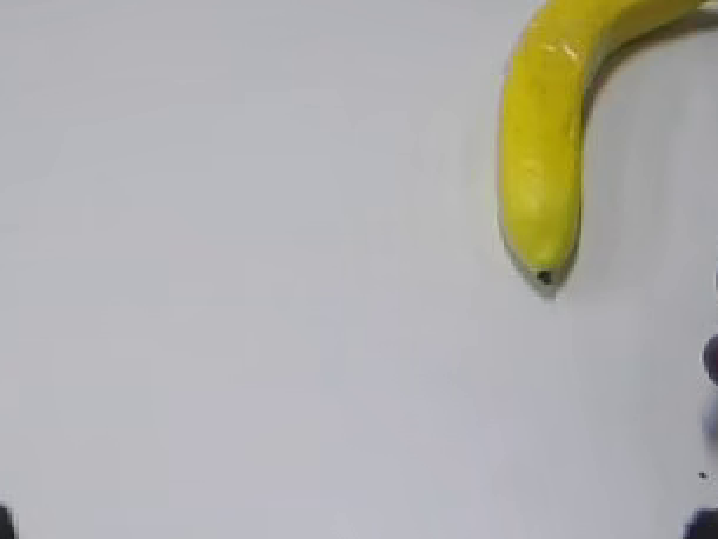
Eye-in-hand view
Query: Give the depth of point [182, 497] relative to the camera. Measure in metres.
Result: 0.374 metres
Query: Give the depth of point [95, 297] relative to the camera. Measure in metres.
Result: 0.428 metres
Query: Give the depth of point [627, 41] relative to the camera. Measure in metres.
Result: 0.491 metres
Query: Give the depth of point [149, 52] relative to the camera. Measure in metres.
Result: 0.518 metres
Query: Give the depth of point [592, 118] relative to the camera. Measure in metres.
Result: 0.481 metres
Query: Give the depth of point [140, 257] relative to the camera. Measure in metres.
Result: 0.440 metres
